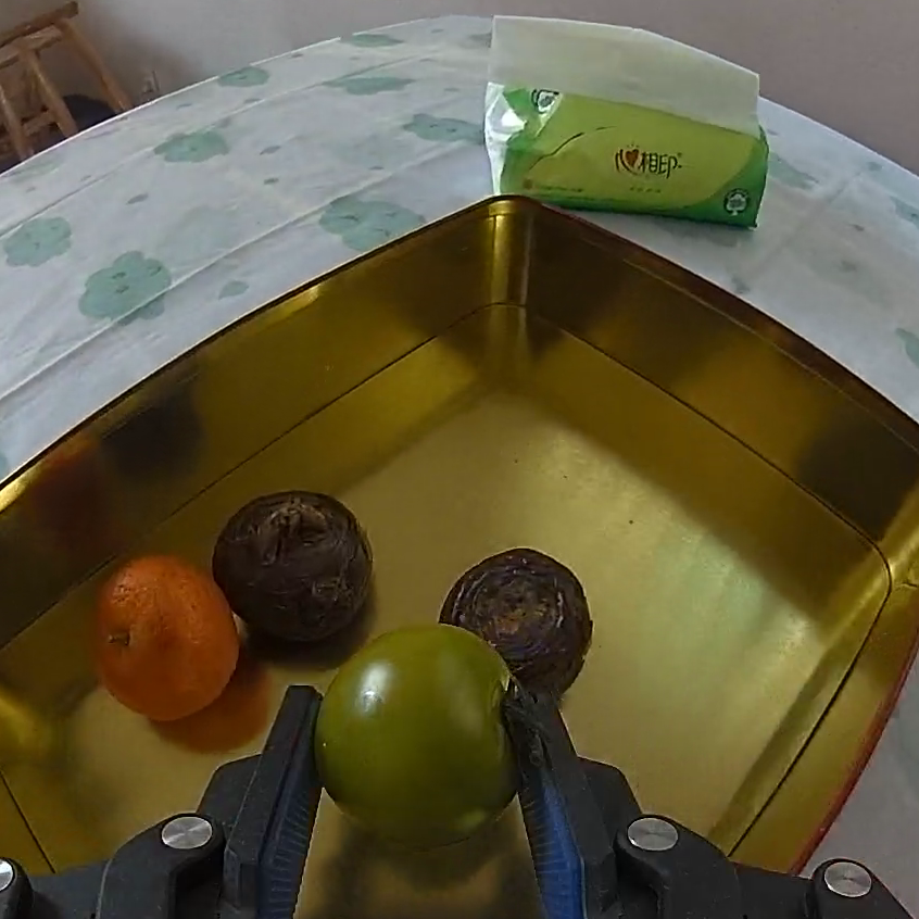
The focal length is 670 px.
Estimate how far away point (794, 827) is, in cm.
10.6
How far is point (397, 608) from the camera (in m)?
0.175
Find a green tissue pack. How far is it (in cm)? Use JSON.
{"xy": [596, 117], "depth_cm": 25.2}
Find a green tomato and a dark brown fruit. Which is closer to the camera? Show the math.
Green tomato: at (415, 759), depth: about 9.5 cm
Dark brown fruit: at (518, 599), depth: about 15.1 cm
Compare the depths: 9.5 < 15.1
Closer to the camera: green tomato
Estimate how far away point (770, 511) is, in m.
0.187
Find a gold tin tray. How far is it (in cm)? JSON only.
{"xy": [506, 377], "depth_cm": 22.2}
